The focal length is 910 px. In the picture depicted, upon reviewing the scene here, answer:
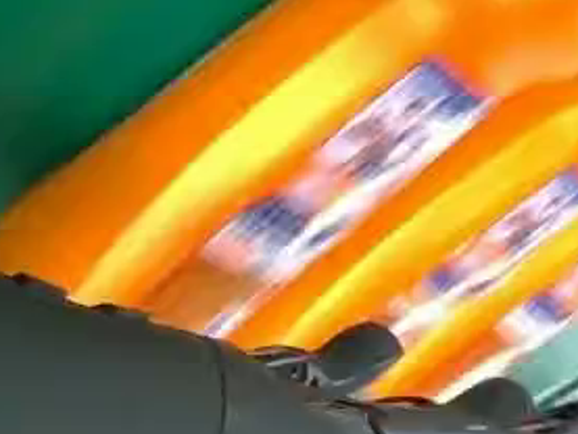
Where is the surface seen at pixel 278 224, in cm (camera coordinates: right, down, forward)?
(-0.2, 0.2, 30.7)

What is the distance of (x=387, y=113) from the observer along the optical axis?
284mm

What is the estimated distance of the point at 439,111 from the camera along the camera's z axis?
287 mm

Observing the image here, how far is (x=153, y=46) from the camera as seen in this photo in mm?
311

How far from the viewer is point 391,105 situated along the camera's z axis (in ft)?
0.926

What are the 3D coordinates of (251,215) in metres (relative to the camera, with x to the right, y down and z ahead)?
(-0.011, -0.001, 0.303)

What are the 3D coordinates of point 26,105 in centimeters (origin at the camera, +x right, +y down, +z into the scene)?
(-8.2, -3.6, 31.6)

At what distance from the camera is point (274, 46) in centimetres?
28.1

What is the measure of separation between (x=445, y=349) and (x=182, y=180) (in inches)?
7.89

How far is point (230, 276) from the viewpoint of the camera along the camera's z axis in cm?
31.9

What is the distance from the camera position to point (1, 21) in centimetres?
28.6

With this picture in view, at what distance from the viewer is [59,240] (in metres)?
0.318

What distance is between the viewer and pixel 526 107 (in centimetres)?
33.9
